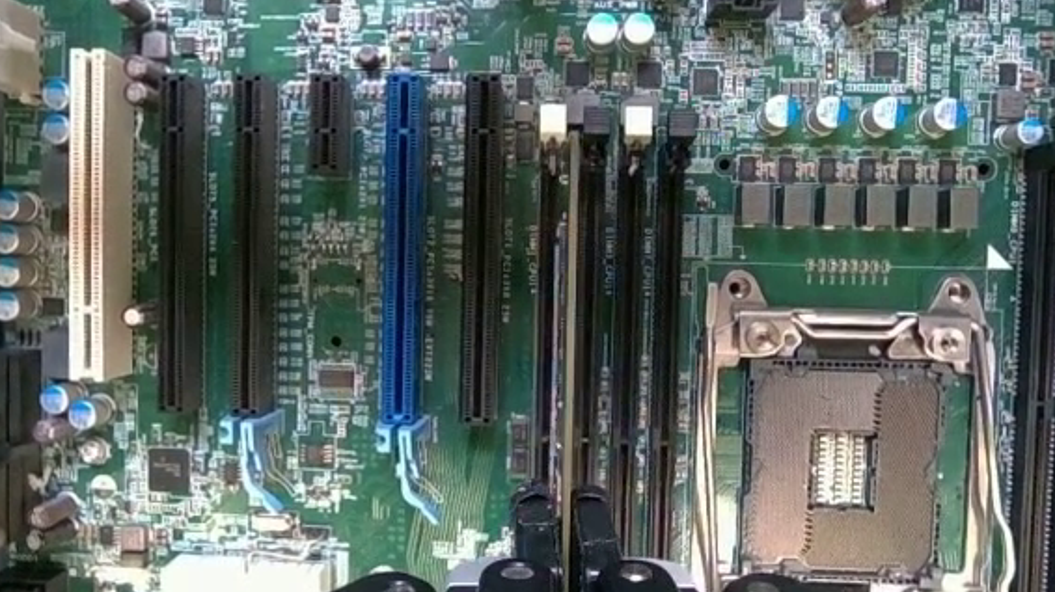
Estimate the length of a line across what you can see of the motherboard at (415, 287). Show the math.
Physical size ≈ 27.1 cm
Edges: (0, 310), (1020, 254)
Apparent size = sqrt((1020 - 0)^2 + (310 - 254)^2) = 1022 px
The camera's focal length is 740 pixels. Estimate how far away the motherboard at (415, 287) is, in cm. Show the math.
Distance from the camera = focal length * physical size / apparent size = 740 * 27.1 / 1022 = 19.6 cm
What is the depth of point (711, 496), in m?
0.192
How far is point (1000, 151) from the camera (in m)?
0.188
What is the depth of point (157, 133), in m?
0.199
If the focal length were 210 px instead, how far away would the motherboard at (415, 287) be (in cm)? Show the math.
Distance from the camera = focal length * physical size / apparent size = 210 * 27.1 / 1022 = 5.6 cm
